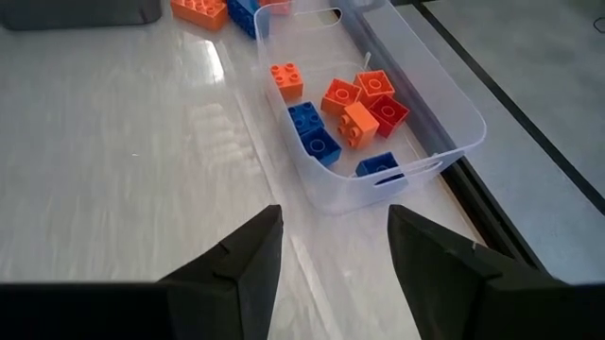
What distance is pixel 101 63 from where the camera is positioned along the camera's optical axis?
13.47 inches

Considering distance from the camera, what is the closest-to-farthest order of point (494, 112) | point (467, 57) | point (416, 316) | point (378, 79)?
point (416, 316)
point (378, 79)
point (494, 112)
point (467, 57)

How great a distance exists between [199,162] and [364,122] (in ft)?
0.518

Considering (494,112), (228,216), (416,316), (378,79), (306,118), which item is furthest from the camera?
(494,112)

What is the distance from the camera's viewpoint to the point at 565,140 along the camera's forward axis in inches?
60.11

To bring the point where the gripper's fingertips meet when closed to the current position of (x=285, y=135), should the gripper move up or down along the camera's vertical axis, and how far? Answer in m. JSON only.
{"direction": "up", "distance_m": 0.053}

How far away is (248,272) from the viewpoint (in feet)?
0.216

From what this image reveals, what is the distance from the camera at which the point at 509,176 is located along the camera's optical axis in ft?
4.539

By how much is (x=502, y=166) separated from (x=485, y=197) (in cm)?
136.7

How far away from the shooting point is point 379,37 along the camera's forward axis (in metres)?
0.348

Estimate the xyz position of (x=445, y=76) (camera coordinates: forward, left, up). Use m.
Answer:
(0.260, -0.123, 0.079)

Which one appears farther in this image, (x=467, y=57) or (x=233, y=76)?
(x=467, y=57)

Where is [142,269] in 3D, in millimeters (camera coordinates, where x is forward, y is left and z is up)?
(236, 122, -77)

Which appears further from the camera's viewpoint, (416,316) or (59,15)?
(59,15)

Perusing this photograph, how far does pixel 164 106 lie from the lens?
1.046 ft

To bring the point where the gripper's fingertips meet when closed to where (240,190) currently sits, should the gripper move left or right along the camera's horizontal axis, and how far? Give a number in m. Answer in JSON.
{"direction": "left", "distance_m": 0.065}

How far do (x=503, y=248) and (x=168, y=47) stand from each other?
1.330 ft

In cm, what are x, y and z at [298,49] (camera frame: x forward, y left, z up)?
(38.1, 0.3, 14.9)

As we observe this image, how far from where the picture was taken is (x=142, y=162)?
0.928 ft

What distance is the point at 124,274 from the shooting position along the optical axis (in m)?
0.233

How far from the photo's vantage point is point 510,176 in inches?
54.51

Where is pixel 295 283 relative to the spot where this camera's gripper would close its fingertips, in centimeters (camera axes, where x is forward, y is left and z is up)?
(13.2, 1.5, -7.0)

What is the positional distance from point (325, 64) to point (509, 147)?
4.810ft

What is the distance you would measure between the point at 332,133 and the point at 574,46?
2475mm

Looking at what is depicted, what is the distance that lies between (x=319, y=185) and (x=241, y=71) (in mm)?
190

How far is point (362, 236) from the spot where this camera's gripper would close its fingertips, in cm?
16.6

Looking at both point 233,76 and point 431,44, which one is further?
point 431,44
